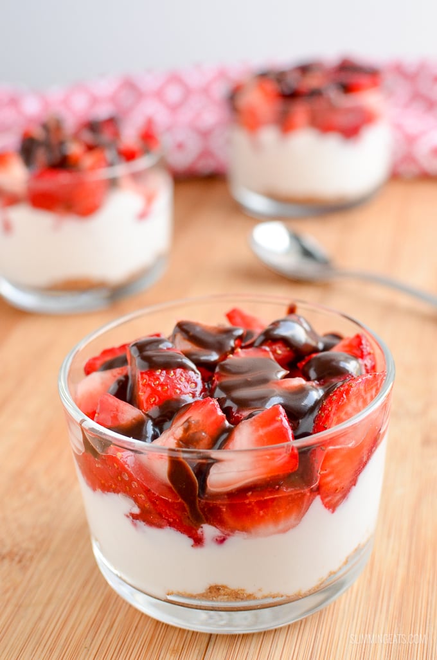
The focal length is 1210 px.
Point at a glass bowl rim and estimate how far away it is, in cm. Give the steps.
Pixel: (214, 454)
Opposite edges: (58, 391), (393, 369)
Size in the image = √((393 − 58)² + (391 − 369)²) = 336 px
Physical size ≈ 9.1 cm
Distance = focal length × physical size ÷ size in the image = 1210 × 9.1 ÷ 336 = 32.8 cm
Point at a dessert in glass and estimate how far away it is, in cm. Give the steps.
Pixel: (231, 456)
Opposite edges: (225, 295), (233, 630)
Size in the image = √((233 − 225)² + (630 − 295)²) = 335 px
Physical size ≈ 9.1 cm
Distance = focal length × physical size ÷ size in the image = 1210 × 9.1 ÷ 335 = 32.9 cm
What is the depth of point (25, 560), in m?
0.379
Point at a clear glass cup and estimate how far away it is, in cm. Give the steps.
Pixel: (196, 533)
Opposite edges: (67, 419), (365, 562)
Size in the image = √((365 − 67)² + (562 − 419)²) = 331 px
Physical size ≈ 8.9 cm
Distance = focal length × physical size ÷ size in the image = 1210 × 8.9 ÷ 331 = 32.5 cm
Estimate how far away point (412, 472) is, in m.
0.416
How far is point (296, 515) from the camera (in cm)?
31.3
